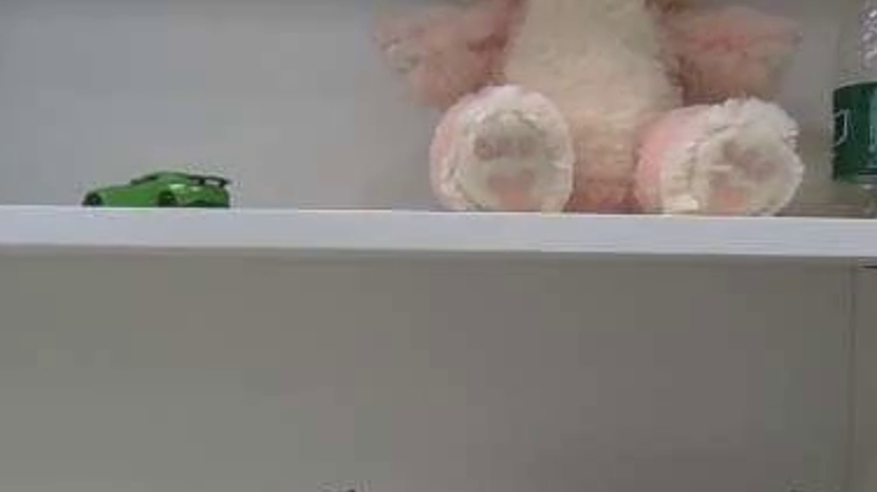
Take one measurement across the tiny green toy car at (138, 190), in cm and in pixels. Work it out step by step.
True span ~ 7.9 cm
Edges: (89, 190), (229, 190)
Span in pixels = 229 - 89 = 140 px
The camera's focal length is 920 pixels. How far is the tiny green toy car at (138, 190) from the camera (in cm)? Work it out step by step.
Distance from the camera = focal length * true span / span in pixels = 920 * 7.9 / 140 = 51.9 cm
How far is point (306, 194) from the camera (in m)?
0.66
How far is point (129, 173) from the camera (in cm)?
65.1
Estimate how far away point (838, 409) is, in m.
0.68
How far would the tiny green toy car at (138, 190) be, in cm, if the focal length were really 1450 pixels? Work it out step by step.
Distance from the camera = focal length * true span / span in pixels = 1450 * 7.9 / 140 = 81.8 cm
